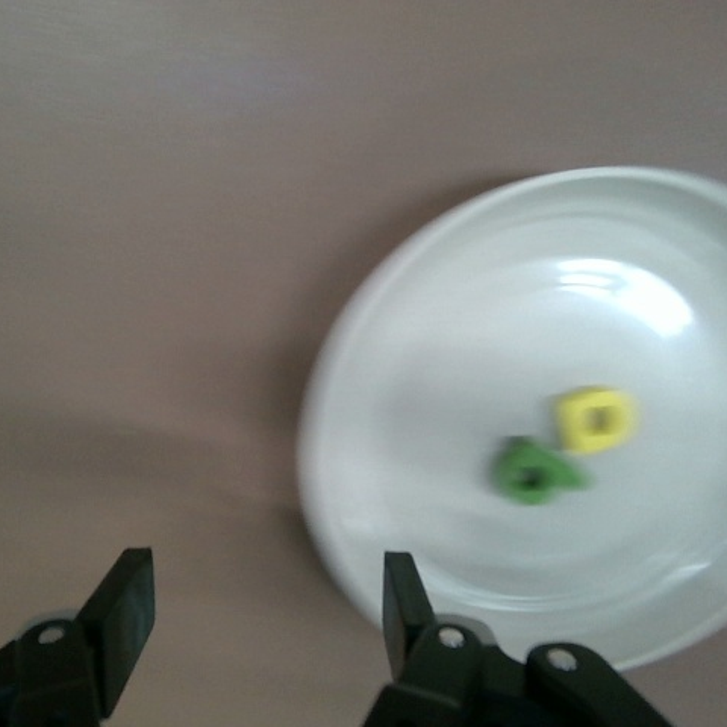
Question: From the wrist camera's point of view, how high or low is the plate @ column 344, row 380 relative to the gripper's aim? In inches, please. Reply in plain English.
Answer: To line the gripper up with the plate @ column 344, row 380 in its own frame, it must move 1.9 inches up.

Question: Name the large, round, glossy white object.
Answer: It is a plate.

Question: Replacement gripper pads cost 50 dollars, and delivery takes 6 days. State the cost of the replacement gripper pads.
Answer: The replacement gripper pads cost 50 dollars.

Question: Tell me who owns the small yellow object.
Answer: I can't tell from the photo who owns the yellow object.

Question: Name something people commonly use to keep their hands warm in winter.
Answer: People commonly wear mittens to keep their hands warm in winter.

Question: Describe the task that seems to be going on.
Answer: The gripper seems to be picking up or placing small items on a dish, though the photo doesn't show which.

